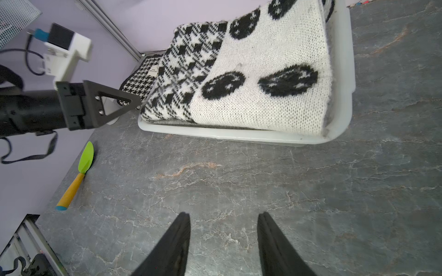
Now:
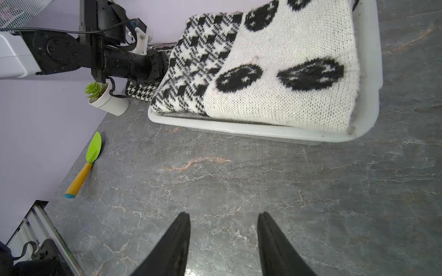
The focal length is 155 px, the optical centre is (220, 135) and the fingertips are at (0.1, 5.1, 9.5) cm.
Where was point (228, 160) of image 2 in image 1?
[219, 165]
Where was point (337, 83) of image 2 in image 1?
[311, 88]
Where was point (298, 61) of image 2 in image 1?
[278, 68]
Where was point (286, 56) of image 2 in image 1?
[267, 62]
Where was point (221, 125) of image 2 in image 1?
[208, 131]
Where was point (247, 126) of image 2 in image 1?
[232, 132]
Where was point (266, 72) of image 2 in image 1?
[248, 79]
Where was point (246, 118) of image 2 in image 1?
[231, 124]
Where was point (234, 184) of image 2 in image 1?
[225, 188]
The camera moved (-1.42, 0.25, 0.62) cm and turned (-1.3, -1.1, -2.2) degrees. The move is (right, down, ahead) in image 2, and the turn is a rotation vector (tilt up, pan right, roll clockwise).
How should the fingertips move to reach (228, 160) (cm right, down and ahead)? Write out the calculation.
Match in image 1: (219, 165)
Lens distortion: small
Corrected for the turn = (219, 165) rotated by (1.3, 1.1, 2.2) degrees = (221, 161)
Shift in x = 221 - 228 = -7 px, too small to triangulate
Depth ≈ 30.6 cm
Right of the camera ≈ 1.6 cm
Down from the camera ≈ 4.6 cm
Offset = (right, down, depth) - fingertips = (1.6, 4.6, 30.6) - (0.1, 5.1, 9.5) = (1.5, -0.5, 21.1) cm
Between the fingers? no
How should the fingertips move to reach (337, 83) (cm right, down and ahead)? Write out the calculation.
Match in image 1: (311, 88)
Lens distortion: small
Corrected for the turn = (311, 88) rotated by (1.3, 1.1, 2.2) degrees = (318, 87)
Shift in x = 318 - 337 = -19 px
Pixels from centre = 318 - 220 = 98 px
Depth = (focal length · move right - pixels from centre · move ahead) / shift = (155 · (-1.42) - 98 · 0.62) / (-19) = (-220.1 - 60.76) / (-19) = -280.86 / (-19) = 14.8 cm
Right of the camera ≈ 11.1 cm
Down from the camera ≈ -4.7 cm
Offset = (right, down, depth) - fingertips = (11.1, -4.7, 14.8) - (0.1, 5.1, 9.5) = (11.0, -9.8, 5.3) cm
Between the fingers? no
